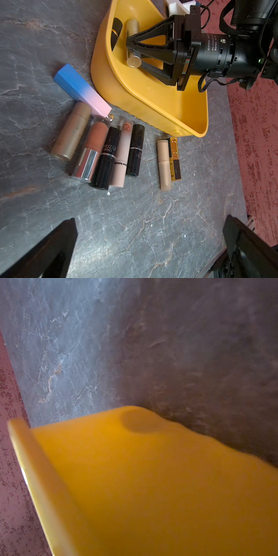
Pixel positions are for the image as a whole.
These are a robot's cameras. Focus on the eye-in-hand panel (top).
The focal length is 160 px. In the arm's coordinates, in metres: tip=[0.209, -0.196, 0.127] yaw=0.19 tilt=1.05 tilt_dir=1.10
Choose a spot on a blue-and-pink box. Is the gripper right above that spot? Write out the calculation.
Blue-and-pink box: at (81, 89)
Going straight down, the gripper lands at: (71, 209)
Offset right in the image ≈ -0.013 m, ignoring height (the point only appears right of the landing spot because of the viewpoint)
Offset up in the image ≈ 0.127 m
Image right, in the arm's axes = (cos(yaw), sin(yaw)) = (cos(0.19), sin(0.19)) = (0.982, 0.189)
Image up, in the arm's axes = (-sin(yaw), cos(yaw)) = (-0.189, 0.982)
Move = offset right × image right + offset up × image up = -0.013 × (0.982, 0.189) + 0.127 × (-0.189, 0.982) = (-0.037, 0.122) m
Goal = tip + move = (0.209, -0.196) + (-0.037, 0.122) = (0.172, -0.074) m
Distance to move = √((-0.037)² + 0.122²) = 0.127 m
Lined up (within 0.02 m)? 0.127 ≥ 0.02, so no
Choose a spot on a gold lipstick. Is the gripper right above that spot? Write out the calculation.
Gold lipstick: at (133, 26)
Going straight down, the gripper lands at: (71, 209)
Offset right in the image ≈ 0.050 m
Offset up in the image ≈ 0.259 m
Image right, in the arm's axes = (cos(yaw), sin(yaw)) = (cos(0.19), sin(0.19)) = (0.982, 0.189)
Image up, in the arm's axes = (-sin(yaw), cos(yaw)) = (-0.189, 0.982)
Move = offset right × image right + offset up × image up = 0.050 × (0.982, 0.189) + 0.259 × (-0.189, 0.982) = (0.000, 0.264) m
Goal = tip + move = (0.209, -0.196) + (0.000, 0.264) = (0.209, 0.068) m
Distance to move = √(0.000² + 0.264²) = 0.264 m
Lined up (within 0.02 m)? 0.264 ≥ 0.02, so no
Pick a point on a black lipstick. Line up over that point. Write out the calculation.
Black lipstick: at (116, 31)
Going straight down, the gripper lands at: (71, 209)
Offset right in the image ≈ 0.025 m
Offset up in the image ≈ 0.237 m
Image right, in the arm's axes = (cos(yaw), sin(yaw)) = (cos(0.19), sin(0.19)) = (0.982, 0.189)
Image up, in the arm's axes = (-sin(yaw), cos(yaw)) = (-0.189, 0.982)
Move = offset right × image right + offset up × image up = 0.025 × (0.982, 0.189) + 0.237 × (-0.189, 0.982) = (-0.020, 0.237) m
Goal = tip + move = (0.209, -0.196) + (-0.020, 0.237) = (0.189, 0.041) m
Distance to move = √((-0.020)² + 0.237²) = 0.238 m
Already lined up (within 0.02 m)? 0.238 ≥ 0.02, so no
